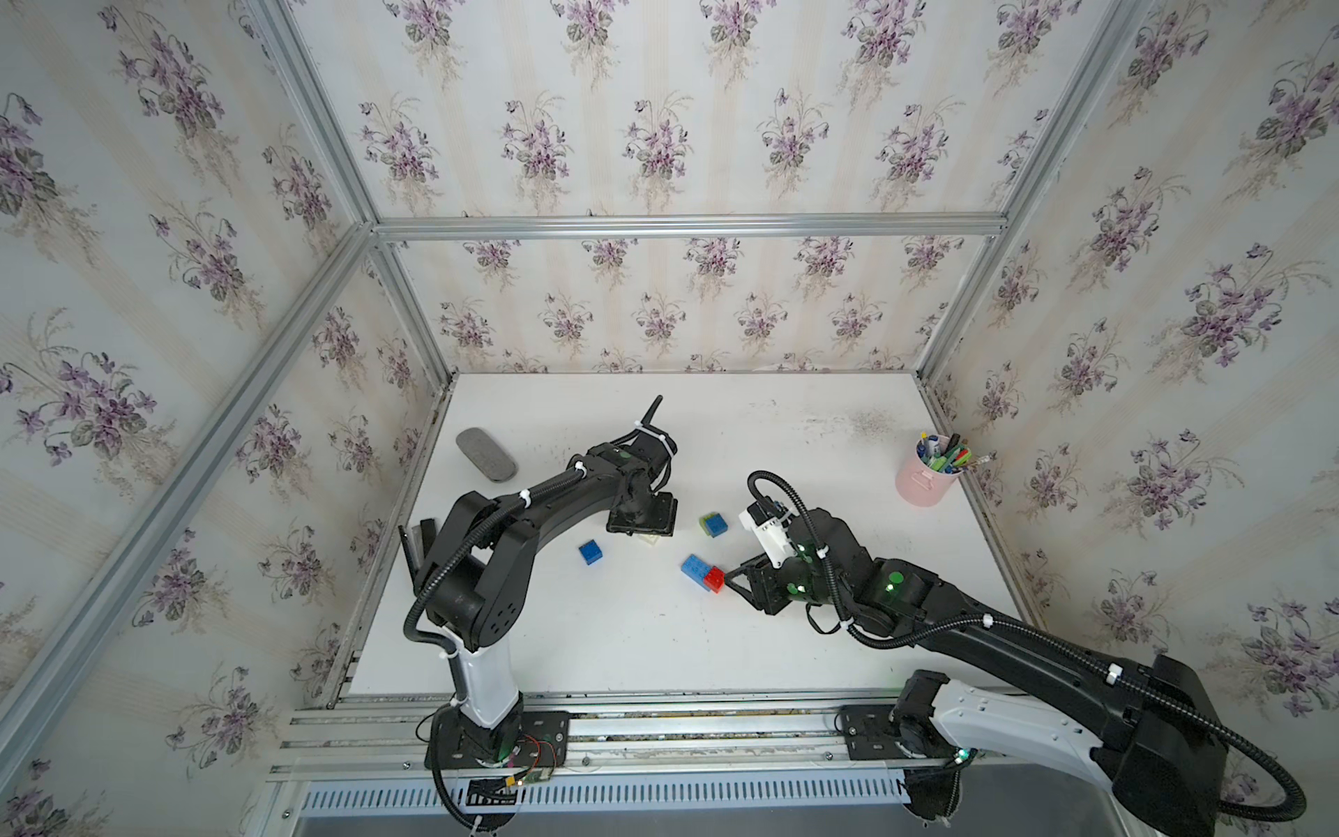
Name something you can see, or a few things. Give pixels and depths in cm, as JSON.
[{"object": "dark blue square lego brick", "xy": [716, 523], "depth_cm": 93.1}, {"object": "black stapler", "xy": [419, 540], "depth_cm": 91.4}, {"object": "pens in cup", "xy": [937, 451], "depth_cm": 96.4}, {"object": "pink pen cup", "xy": [918, 485], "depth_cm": 94.7}, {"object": "aluminium enclosure frame", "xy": [127, 574], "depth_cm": 50.4}]
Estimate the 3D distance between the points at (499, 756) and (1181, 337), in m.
1.058
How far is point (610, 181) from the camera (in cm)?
93.2
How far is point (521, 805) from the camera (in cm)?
69.6
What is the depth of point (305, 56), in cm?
75.1
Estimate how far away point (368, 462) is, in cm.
97.2
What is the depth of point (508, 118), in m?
0.844
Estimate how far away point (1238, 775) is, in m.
0.611
